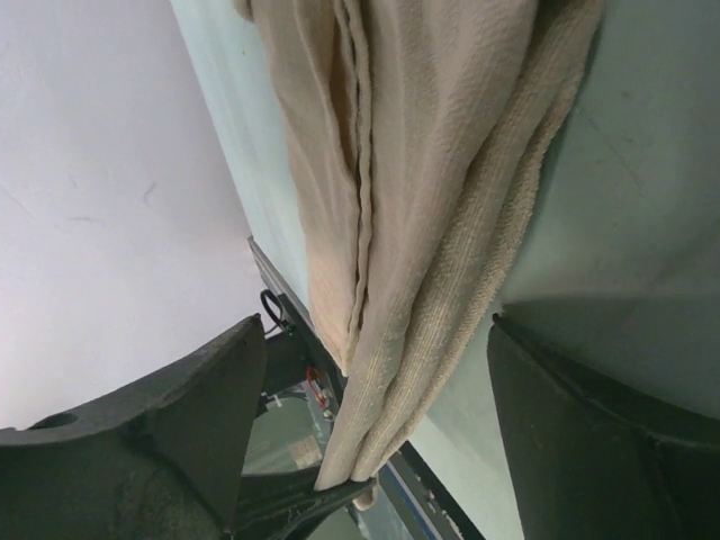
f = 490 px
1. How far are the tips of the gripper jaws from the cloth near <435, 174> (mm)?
61 millimetres
